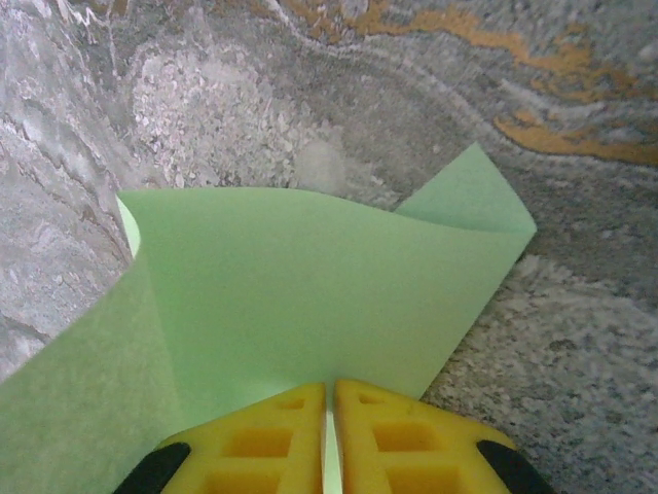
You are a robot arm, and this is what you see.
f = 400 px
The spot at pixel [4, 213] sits 22 cm from the camera.
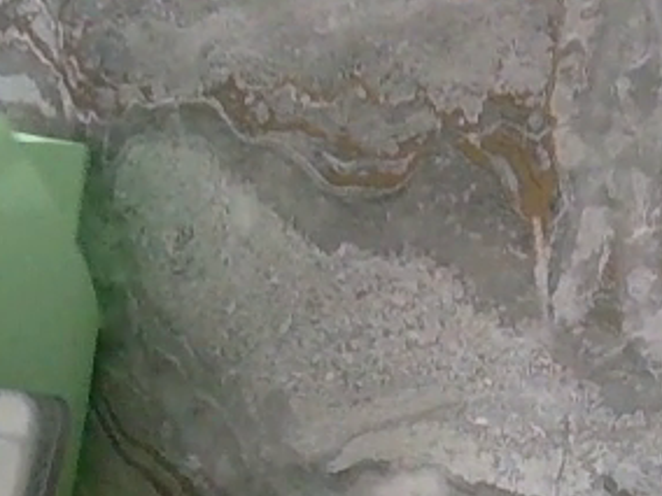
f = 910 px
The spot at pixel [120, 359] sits 31 cm from the camera.
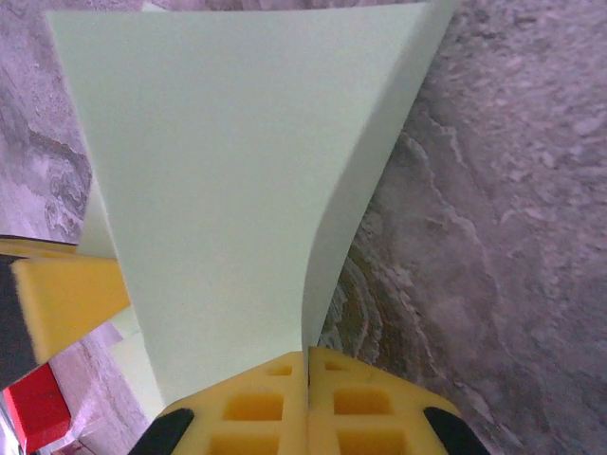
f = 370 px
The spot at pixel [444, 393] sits 9 cm from the camera.
